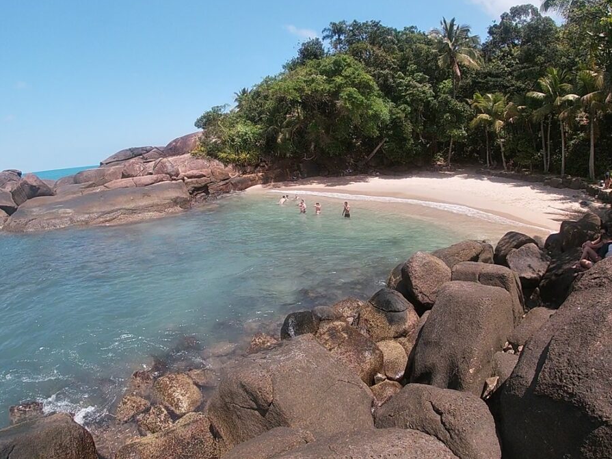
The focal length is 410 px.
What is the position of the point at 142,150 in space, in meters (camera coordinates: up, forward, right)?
(9.57, 49.16, -19.68)

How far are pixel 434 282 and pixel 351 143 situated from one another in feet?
97.8

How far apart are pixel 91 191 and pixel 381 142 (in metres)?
24.6

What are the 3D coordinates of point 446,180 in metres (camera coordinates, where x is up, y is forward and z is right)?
(3.64, 31.09, 10.42)

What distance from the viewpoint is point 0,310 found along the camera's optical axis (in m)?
14.2

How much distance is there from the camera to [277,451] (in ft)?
14.1

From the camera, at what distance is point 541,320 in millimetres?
7411

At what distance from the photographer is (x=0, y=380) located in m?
9.81

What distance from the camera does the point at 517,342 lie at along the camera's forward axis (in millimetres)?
6912

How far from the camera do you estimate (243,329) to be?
1145 centimetres

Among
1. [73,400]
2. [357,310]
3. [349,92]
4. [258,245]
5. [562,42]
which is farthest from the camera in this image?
[349,92]

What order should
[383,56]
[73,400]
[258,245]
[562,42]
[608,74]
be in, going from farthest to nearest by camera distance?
[383,56]
[562,42]
[258,245]
[608,74]
[73,400]

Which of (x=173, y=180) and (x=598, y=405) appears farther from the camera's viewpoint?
(x=173, y=180)

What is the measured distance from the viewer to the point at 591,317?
4.52 meters

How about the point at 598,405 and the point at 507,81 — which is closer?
the point at 598,405

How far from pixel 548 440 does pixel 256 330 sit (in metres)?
8.00

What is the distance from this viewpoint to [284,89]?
33.2 m

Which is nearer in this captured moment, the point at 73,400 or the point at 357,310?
the point at 73,400

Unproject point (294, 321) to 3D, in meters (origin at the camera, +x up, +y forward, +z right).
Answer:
(-2.14, 9.75, -0.28)

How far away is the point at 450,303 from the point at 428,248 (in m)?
10.4

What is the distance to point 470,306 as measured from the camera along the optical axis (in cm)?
666

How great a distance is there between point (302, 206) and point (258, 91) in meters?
20.7

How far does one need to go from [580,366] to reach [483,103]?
1224 inches
